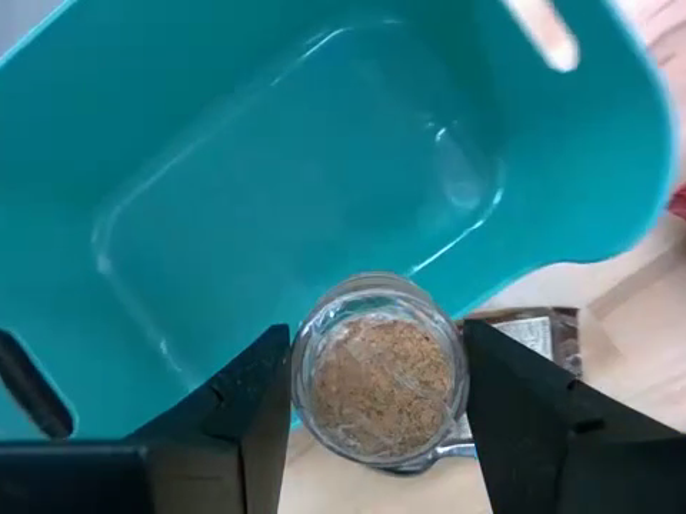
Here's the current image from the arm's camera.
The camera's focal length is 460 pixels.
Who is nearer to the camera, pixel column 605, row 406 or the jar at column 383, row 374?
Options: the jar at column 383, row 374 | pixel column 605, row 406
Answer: pixel column 605, row 406
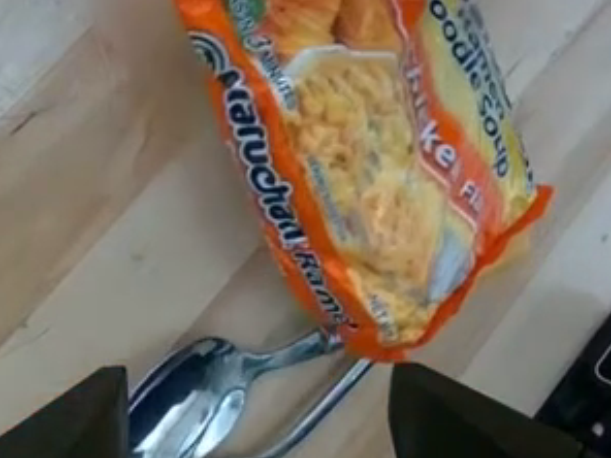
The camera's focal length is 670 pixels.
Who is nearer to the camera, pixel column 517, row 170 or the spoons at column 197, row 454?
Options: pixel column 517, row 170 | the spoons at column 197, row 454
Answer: the spoons at column 197, row 454
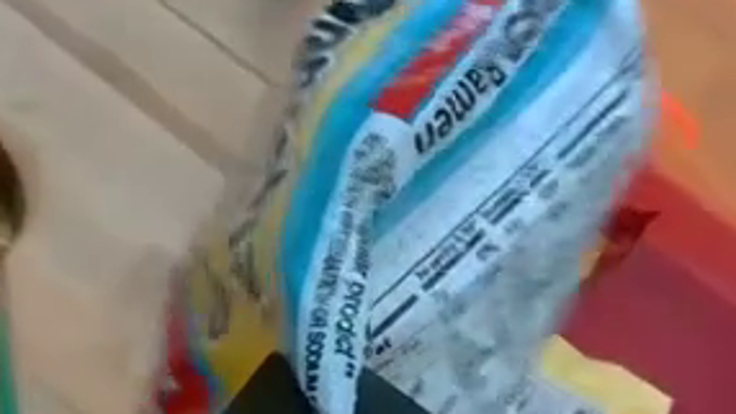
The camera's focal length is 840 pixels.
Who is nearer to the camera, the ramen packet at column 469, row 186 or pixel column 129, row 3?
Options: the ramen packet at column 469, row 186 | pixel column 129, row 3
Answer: the ramen packet at column 469, row 186
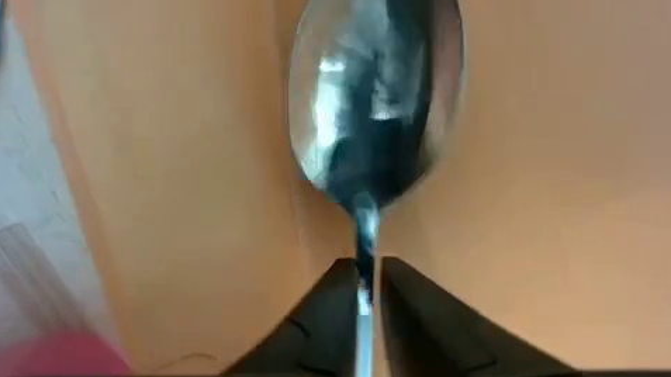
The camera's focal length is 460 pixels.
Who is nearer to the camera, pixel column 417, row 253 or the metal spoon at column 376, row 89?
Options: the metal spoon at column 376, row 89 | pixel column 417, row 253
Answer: the metal spoon at column 376, row 89
